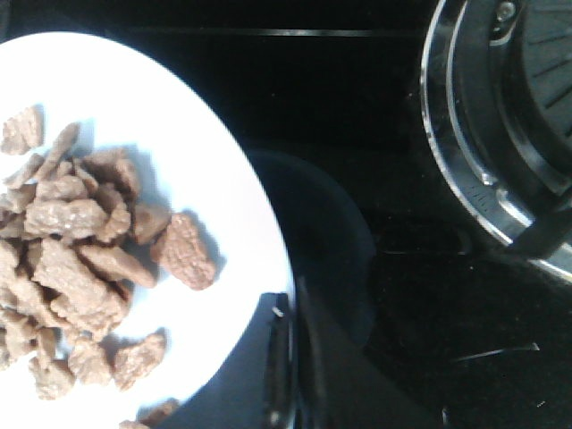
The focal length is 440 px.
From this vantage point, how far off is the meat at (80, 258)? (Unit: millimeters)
140 mm
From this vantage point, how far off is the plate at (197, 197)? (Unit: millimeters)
137 mm
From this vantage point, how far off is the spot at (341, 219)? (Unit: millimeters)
198 mm
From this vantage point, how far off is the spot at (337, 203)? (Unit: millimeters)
199 mm
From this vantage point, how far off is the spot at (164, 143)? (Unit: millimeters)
138 mm
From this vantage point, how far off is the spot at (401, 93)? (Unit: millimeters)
204 mm
